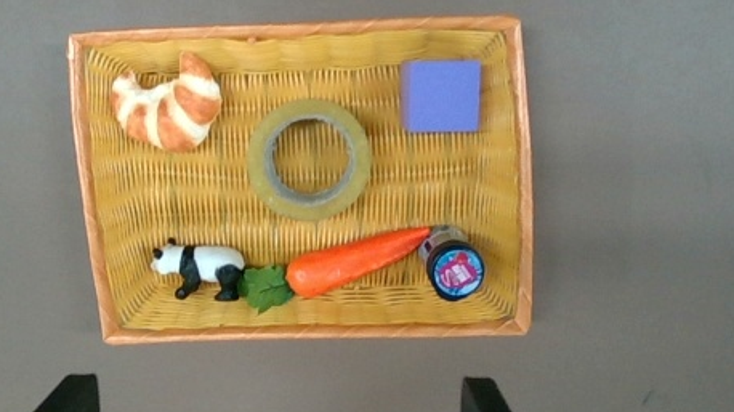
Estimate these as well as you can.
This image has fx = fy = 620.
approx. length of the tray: 39.9 cm.
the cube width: 6.7 cm.
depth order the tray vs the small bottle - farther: The tray.
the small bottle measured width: 4.4 cm.
